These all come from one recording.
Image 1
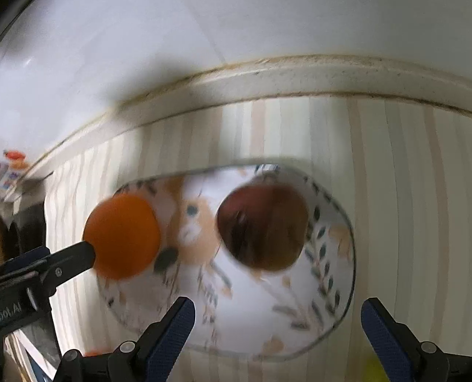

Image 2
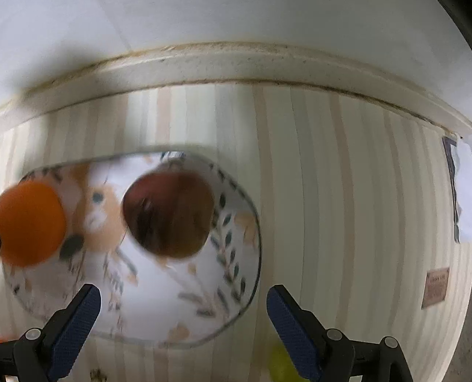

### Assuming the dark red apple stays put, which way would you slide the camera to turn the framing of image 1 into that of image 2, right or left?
right

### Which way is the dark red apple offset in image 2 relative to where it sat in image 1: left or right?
left

